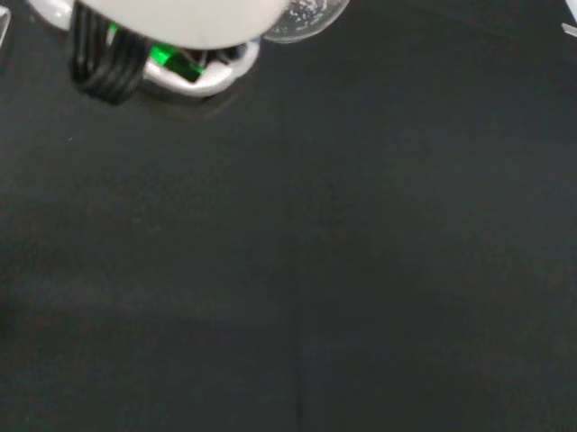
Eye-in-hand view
Looking at pixel (362, 393) and pixel (508, 62), the one further back is pixel (508, 62).
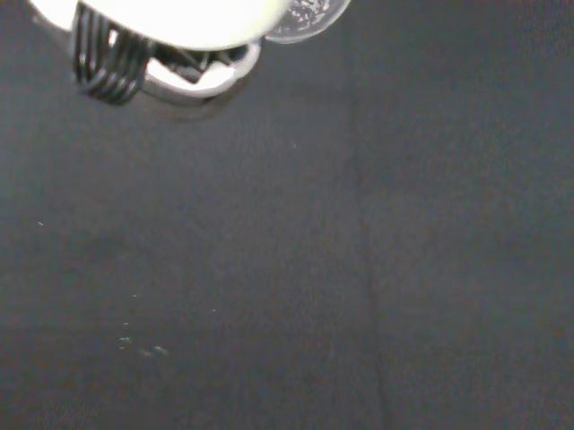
Looking at pixel (372, 368) and pixel (23, 25), the one further back is pixel (23, 25).
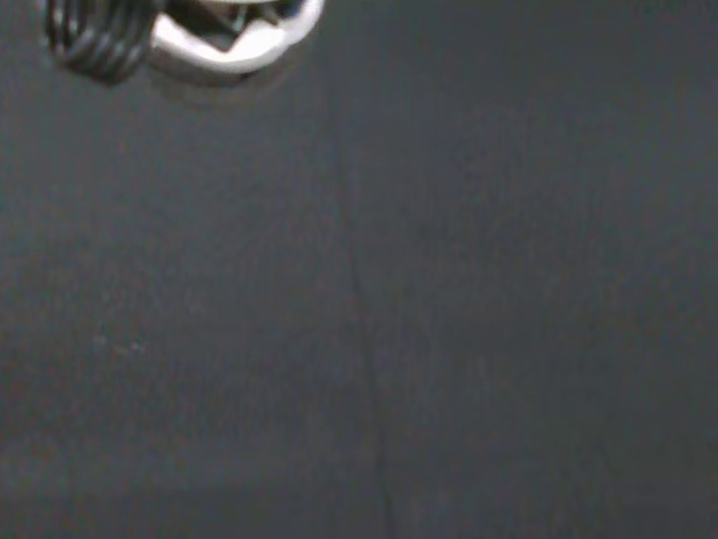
Looking at pixel (177, 223) and pixel (572, 157), the one further back is pixel (572, 157).
